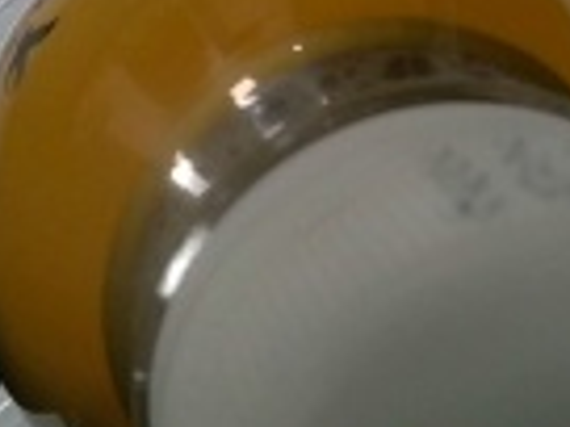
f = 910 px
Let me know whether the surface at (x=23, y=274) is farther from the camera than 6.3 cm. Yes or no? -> yes
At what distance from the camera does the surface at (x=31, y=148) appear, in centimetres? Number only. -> 8.5
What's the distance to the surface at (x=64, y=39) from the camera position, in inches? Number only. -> 3.3
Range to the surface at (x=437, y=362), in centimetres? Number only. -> 5.4
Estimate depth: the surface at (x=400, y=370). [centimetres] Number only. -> 5.4
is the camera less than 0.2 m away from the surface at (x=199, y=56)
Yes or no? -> yes
